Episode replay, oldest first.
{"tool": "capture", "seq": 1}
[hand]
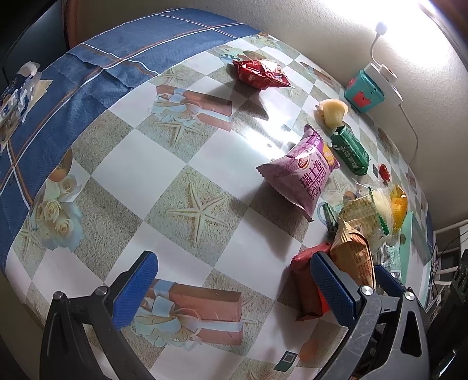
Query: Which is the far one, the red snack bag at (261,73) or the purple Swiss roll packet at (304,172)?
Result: the red snack bag
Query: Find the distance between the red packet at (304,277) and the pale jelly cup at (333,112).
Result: 24 cm
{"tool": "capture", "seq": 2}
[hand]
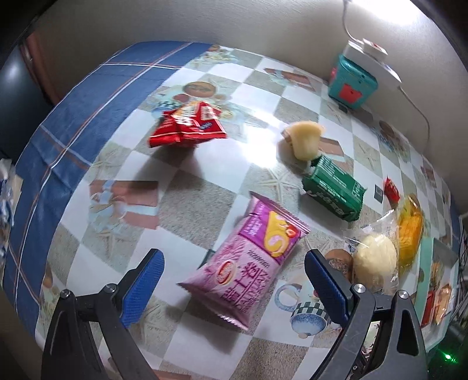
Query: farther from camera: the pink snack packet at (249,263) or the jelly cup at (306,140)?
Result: the jelly cup
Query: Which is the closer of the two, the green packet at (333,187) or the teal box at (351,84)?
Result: the green packet
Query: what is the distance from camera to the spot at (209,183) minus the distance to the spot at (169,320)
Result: 5 cm
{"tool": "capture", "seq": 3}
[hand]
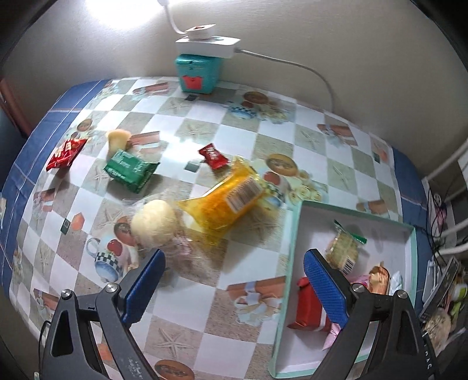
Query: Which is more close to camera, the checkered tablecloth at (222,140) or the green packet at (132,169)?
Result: the green packet
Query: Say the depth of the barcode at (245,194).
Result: 20 cm
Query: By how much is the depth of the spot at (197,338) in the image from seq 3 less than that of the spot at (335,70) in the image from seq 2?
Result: 6 cm
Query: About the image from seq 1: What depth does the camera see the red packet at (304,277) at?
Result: 14 cm
